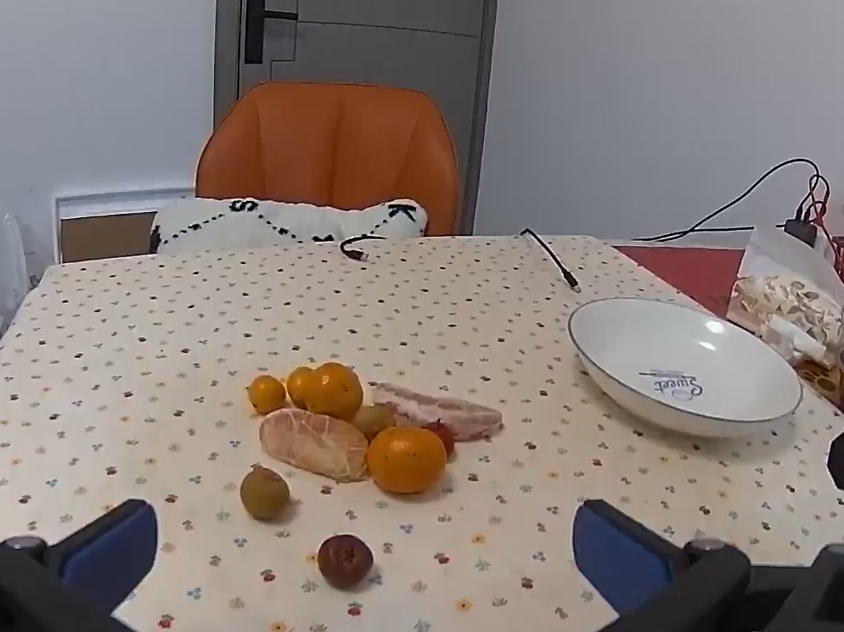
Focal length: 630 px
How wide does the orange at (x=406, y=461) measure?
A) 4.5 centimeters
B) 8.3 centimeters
A
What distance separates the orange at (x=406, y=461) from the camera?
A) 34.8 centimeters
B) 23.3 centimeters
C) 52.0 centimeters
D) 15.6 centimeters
A
